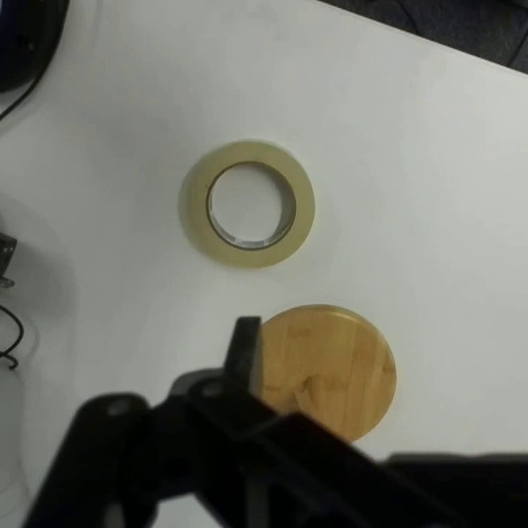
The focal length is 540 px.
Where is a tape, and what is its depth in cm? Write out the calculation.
Pixel: (244, 254)
Opposite edges: (186, 195), (314, 213)
Size in pixels = sqrt((314 - 186)**2 + (213 - 195)**2) = 129 px
Actual size ~ 11.9 cm
Distance = focal length * actual size / size in pixels = 540 * 11.9 / 129 = 49.8 cm
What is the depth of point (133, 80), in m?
0.477
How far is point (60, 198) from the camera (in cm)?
50.7
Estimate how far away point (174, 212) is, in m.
0.510
